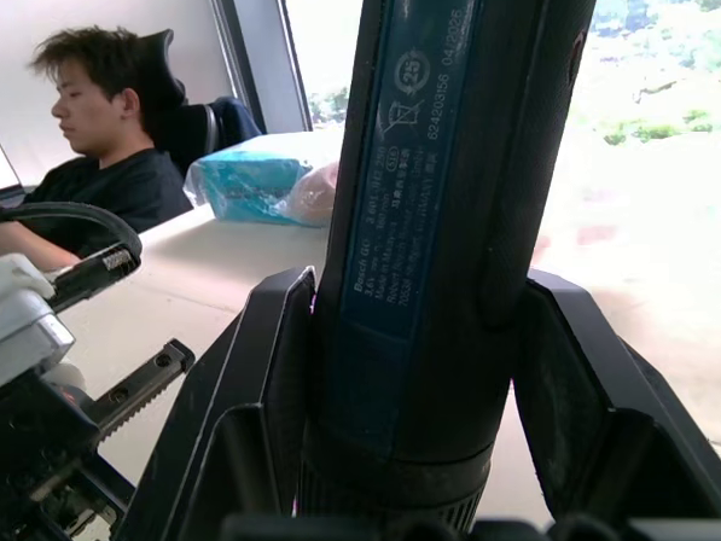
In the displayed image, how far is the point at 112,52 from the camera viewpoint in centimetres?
106.5

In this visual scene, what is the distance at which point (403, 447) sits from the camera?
0.260 ft

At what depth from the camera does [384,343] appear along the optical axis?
0.075m

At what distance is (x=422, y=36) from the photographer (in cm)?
6.4

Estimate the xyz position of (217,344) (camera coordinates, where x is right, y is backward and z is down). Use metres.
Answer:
(-0.021, -0.069, 0.011)

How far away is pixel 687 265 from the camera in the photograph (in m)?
0.335

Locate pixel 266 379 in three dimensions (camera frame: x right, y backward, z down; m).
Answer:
(-0.012, -0.062, 0.014)

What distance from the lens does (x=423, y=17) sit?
0.210 feet

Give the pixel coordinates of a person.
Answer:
(108, 135)

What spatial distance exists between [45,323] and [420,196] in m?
0.100

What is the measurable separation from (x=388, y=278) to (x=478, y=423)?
0.031m

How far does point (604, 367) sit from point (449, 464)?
0.107 feet

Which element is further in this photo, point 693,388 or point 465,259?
point 693,388

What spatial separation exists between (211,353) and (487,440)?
0.166 feet

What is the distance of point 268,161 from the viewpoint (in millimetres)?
470

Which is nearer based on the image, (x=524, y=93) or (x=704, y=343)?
(x=524, y=93)

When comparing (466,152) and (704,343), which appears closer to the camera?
(466,152)

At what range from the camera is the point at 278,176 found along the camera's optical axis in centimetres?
47.4
